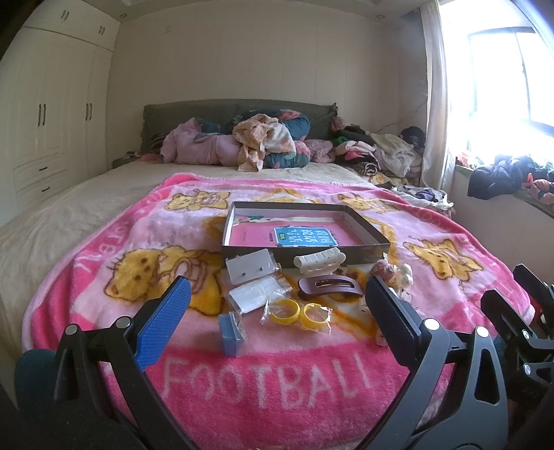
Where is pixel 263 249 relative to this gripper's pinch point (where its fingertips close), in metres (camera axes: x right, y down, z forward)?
(-0.019, 0.009, 0.193)

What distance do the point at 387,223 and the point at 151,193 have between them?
739mm

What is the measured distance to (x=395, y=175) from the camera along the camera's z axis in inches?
66.70

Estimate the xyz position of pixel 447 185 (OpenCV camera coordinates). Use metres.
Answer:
(1.592, -0.327, 1.493)

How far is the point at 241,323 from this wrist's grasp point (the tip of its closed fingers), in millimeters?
138

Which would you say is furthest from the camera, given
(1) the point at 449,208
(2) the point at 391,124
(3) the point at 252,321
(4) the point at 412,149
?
(2) the point at 391,124

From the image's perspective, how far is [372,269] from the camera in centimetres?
32.4

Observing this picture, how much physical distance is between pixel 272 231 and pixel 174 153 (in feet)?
4.683

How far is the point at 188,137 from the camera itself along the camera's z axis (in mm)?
1492

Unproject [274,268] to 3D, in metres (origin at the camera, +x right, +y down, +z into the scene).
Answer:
(-0.002, 0.068, 0.295)

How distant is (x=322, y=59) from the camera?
1.949m

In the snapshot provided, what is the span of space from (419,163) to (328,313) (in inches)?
77.85

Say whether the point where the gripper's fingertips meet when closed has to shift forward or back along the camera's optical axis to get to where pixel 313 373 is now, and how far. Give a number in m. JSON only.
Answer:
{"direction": "forward", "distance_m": 0.045}

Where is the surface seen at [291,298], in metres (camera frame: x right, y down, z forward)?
(0.020, 0.106, 0.273)

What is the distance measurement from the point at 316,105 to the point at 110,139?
265.3 centimetres

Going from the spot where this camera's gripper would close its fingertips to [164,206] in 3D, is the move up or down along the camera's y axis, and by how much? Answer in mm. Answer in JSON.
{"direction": "up", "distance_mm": 76}

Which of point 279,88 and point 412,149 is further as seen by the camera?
point 279,88

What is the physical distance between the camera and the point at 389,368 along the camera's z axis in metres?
0.172

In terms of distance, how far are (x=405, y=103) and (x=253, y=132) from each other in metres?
2.023

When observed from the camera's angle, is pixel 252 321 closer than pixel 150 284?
Yes

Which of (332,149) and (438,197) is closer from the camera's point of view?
(438,197)

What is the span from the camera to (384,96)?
2119mm

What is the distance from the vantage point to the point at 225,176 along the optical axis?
1070 mm

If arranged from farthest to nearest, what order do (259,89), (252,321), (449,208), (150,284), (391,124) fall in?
(391,124) > (259,89) > (449,208) > (150,284) > (252,321)

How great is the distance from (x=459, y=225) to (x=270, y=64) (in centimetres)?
239.7

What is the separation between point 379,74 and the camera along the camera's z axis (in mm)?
2003

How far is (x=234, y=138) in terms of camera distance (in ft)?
4.432
